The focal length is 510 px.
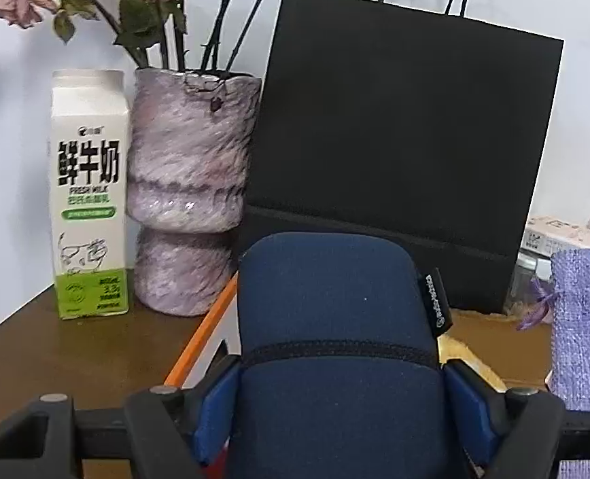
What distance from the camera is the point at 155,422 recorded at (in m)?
0.089

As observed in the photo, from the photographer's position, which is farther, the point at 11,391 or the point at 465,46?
the point at 465,46

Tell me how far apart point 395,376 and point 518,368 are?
36.8 centimetres

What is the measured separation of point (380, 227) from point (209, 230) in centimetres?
15.6

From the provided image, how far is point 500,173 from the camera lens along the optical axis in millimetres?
409

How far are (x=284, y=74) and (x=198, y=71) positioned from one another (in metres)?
0.075

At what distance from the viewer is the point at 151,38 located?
424 millimetres

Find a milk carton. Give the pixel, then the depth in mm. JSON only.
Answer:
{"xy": [88, 198], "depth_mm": 435}

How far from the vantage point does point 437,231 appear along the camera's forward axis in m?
0.437

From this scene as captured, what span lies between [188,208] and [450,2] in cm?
34.0

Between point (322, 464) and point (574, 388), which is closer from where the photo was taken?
point (322, 464)

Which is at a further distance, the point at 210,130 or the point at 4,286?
the point at 4,286

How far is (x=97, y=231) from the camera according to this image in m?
0.449

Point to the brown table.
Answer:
(9, 401)

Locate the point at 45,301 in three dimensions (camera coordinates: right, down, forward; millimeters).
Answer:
(-263, 64, 486)

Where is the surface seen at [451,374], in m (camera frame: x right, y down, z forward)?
(0.044, 0.039, 0.137)

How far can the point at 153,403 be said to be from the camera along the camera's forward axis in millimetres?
98

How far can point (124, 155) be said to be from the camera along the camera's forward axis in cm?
44.0

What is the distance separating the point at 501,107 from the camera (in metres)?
0.394

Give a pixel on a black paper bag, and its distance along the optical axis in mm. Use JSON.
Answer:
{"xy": [404, 150], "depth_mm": 425}

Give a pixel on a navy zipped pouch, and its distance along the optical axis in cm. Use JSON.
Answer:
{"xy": [336, 320], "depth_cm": 15.1}
